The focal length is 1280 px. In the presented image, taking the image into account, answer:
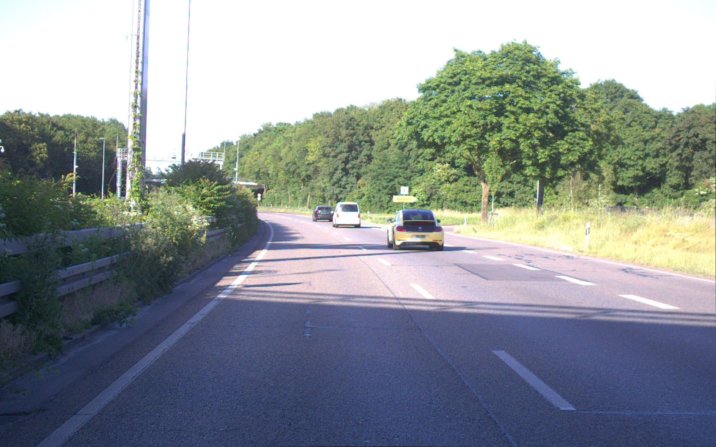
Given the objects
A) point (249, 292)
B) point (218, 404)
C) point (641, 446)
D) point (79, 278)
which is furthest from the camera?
point (249, 292)

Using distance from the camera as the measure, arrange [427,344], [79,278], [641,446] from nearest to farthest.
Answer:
[641,446] → [427,344] → [79,278]

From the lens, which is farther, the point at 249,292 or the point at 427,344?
the point at 249,292

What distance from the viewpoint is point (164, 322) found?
1602cm

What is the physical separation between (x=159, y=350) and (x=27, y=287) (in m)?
1.49

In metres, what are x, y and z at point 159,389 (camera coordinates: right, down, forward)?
(-1.61, 1.39, 10.47)

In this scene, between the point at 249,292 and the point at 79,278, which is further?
the point at 249,292

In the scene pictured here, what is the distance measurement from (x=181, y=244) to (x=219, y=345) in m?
8.36

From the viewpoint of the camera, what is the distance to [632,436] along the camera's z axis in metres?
8.51

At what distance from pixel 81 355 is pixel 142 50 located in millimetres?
17925

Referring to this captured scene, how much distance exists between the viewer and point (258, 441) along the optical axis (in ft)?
26.8

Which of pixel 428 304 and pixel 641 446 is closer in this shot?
pixel 641 446

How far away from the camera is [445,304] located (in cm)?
1974

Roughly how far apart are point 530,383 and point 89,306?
6.23m

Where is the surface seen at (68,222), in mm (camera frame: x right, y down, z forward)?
(-3196, 41, 14210)

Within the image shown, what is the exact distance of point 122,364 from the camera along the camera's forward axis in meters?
11.8

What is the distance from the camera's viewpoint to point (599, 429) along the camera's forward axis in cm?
881

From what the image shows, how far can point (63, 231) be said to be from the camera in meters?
14.2

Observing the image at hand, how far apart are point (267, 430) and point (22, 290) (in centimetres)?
475

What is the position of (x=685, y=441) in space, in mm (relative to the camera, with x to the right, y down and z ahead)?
(2150, 1444, 8322)

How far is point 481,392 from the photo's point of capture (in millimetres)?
10348

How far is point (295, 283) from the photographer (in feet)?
79.7

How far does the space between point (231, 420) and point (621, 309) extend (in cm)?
1134
